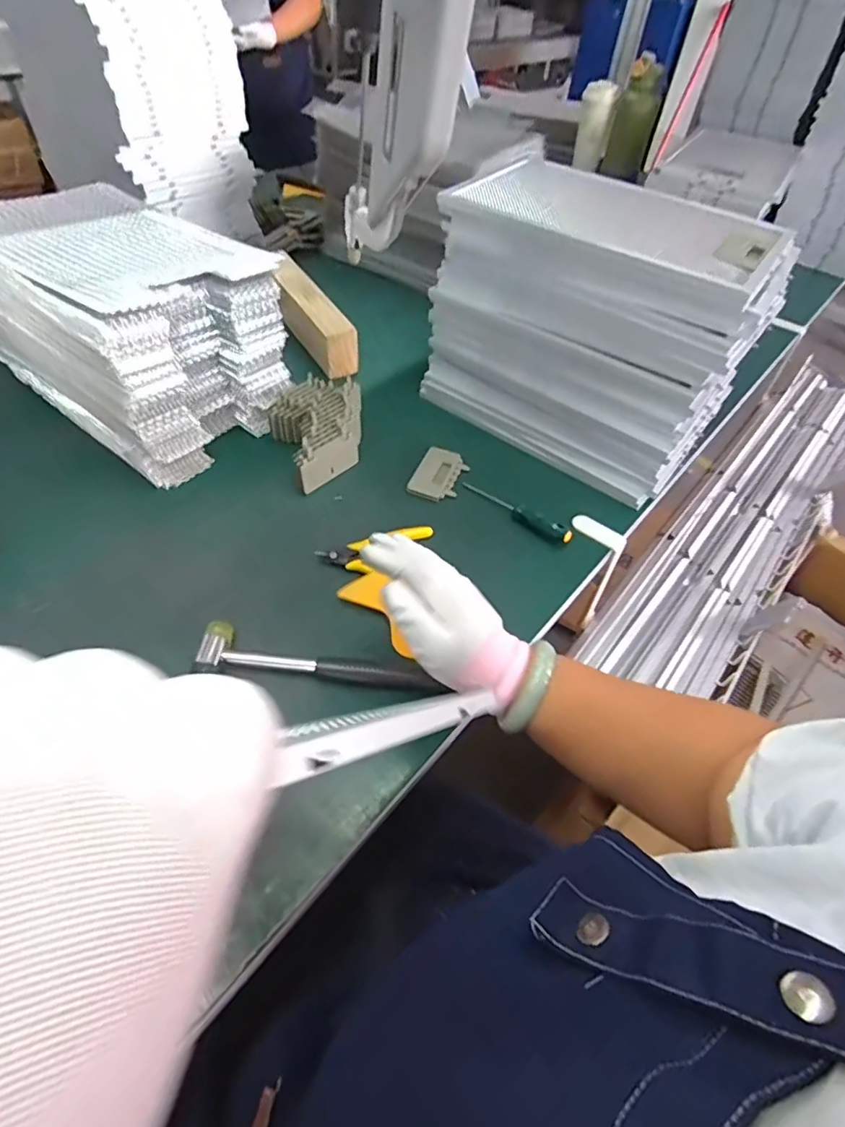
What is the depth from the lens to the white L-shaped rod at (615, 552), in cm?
68.3
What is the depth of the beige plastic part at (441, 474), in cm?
67.4
